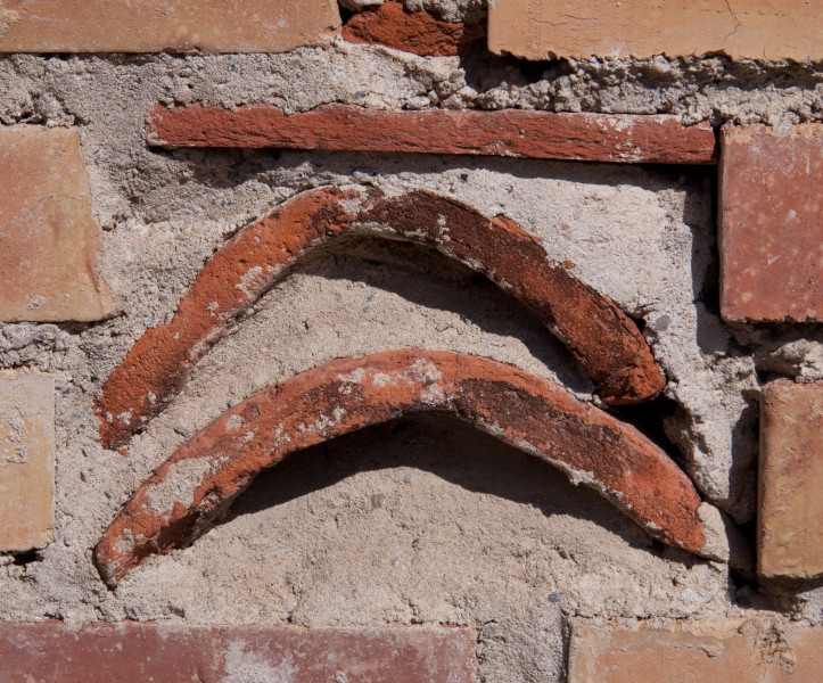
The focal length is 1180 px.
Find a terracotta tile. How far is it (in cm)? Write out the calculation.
Pixel: (439, 132)
Edge pixels: (148, 123), (713, 141)
Span in pixels = √((713 - 148)² + (141 - 123)²) = 565 px
True span ≈ 19.3 cm
Depth = focal length · true span / span in pixels = 1180 · 19.3 / 565 = 40.3 cm
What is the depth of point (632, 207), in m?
0.410
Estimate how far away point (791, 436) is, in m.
0.399
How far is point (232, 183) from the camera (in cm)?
41.4
